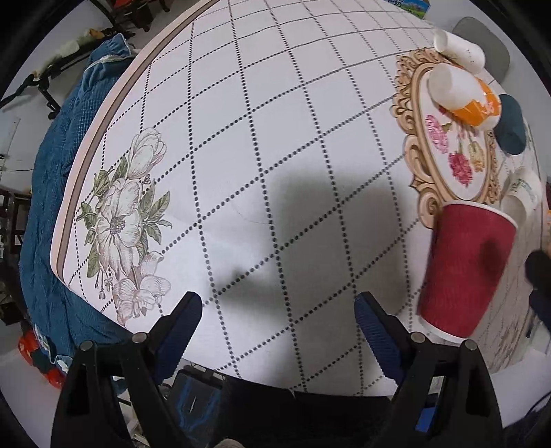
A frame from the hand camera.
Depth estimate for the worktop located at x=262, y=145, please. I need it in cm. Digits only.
17.1
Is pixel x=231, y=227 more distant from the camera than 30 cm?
No
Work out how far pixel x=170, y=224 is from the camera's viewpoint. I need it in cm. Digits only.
16.7
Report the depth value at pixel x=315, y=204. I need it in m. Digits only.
0.171
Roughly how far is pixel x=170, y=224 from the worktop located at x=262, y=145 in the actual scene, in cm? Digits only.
10.5
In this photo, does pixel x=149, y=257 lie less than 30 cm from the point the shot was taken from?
Yes
